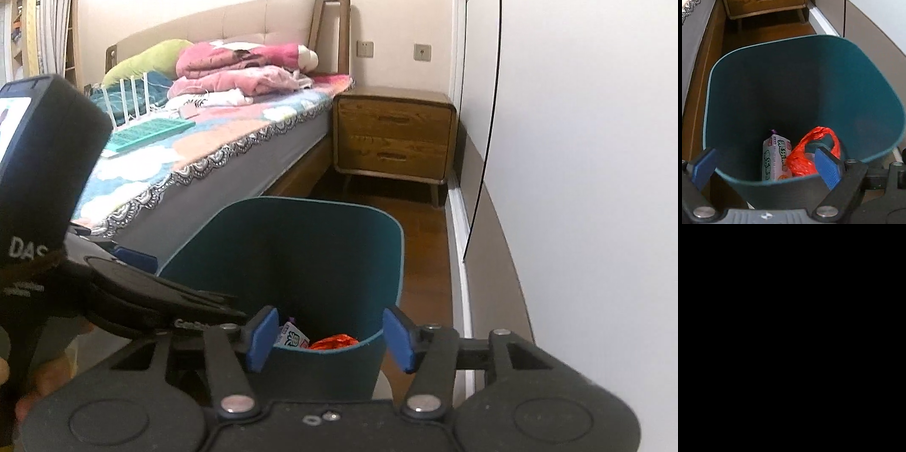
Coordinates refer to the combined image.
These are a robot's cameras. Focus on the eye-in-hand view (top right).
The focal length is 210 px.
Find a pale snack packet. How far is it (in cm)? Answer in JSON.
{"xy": [775, 156], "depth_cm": 40.3}
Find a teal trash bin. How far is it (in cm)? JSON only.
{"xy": [804, 48], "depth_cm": 32.6}
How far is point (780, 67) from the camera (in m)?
0.35
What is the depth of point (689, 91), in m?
0.54
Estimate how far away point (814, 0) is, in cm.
117.7
